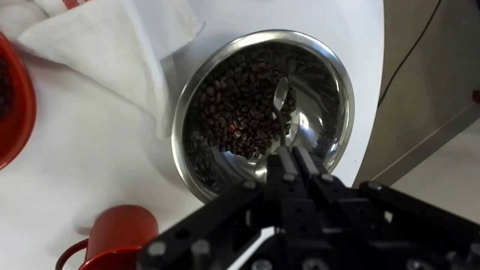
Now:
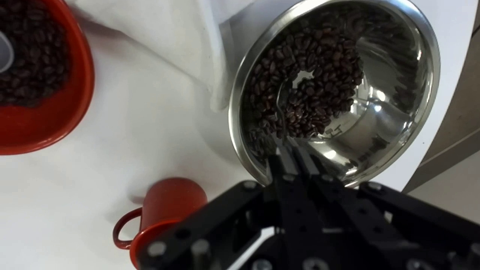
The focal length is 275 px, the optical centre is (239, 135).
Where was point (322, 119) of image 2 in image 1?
[264, 142]
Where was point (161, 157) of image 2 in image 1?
[109, 185]
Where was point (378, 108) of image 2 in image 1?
[308, 131]
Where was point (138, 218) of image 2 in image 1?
[84, 250]
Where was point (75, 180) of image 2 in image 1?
[14, 214]
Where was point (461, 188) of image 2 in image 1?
hidden
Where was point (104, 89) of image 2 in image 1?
[48, 120]
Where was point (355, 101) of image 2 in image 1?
[291, 126]
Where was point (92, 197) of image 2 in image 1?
[34, 231]
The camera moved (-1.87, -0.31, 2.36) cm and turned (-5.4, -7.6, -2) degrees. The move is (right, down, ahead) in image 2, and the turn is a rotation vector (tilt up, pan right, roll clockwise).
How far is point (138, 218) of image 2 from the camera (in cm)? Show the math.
Match in image 1: (84, 250)
Lens distortion: small
Without the rotation = (84, 250) rotated by (5.4, 7.6, 2) degrees = (130, 210)
Parallax in x = 130 - 138 = -8 px, too small to triangulate
Depth by eye: about 35.8 cm
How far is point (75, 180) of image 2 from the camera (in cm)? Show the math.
Match in image 1: (14, 214)
Lens distortion: small
Without the rotation = (14, 214) rotated by (5.4, 7.6, 2) degrees = (71, 174)
Parallax in y = 174 - 180 = -6 px, too small to triangulate
Depth by eye: about 32.1 cm
